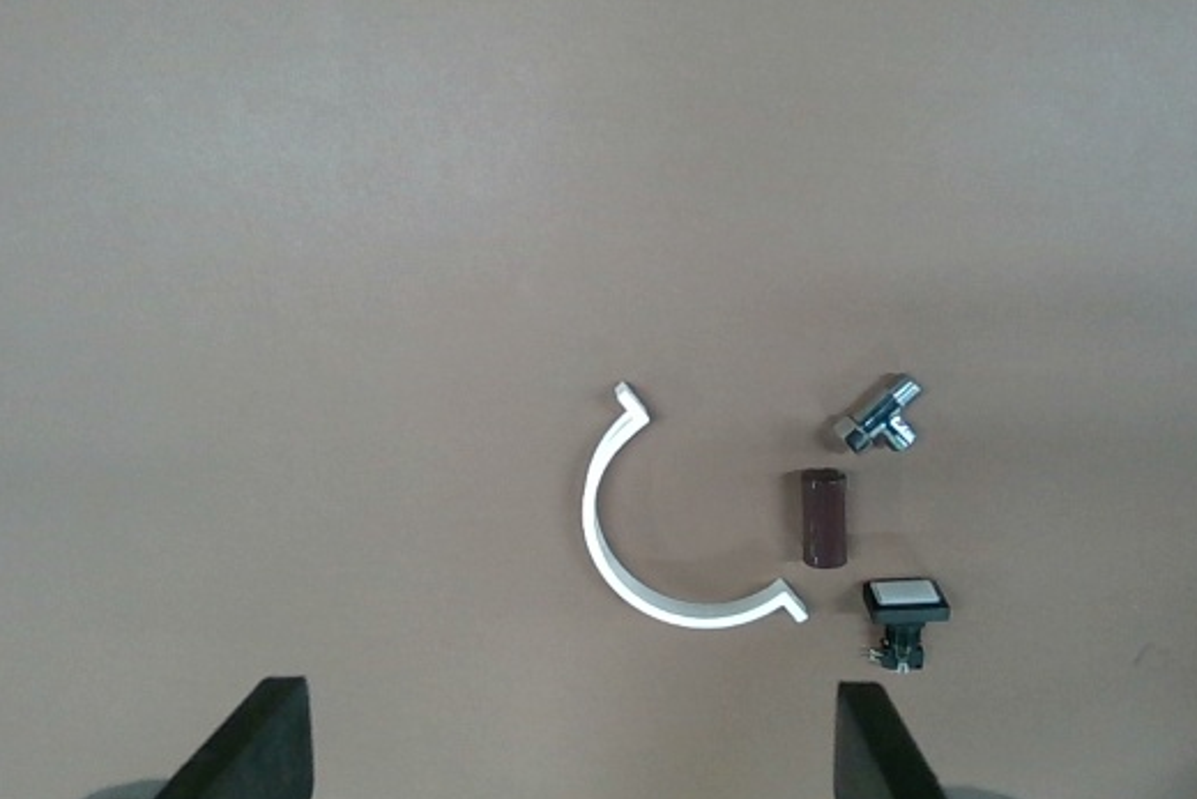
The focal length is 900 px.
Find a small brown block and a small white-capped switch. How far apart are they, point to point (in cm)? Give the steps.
Small brown block: at (820, 519), depth ≈ 58.2 cm
Small white-capped switch: at (901, 606), depth ≈ 58.7 cm
Difference in the image plane ≈ 8.0 cm
Depth difference = 58.7 - 58.2 = 0.5 cm
Total distance = sqrt(difference in the image plane^2 + depth difference^2) = sqrt(8.0^2 + 0.5^2) = 8.0 cm
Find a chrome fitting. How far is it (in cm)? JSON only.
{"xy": [882, 417], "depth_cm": 57.6}
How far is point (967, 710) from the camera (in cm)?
63.6
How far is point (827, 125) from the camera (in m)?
0.553
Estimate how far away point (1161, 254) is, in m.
0.566
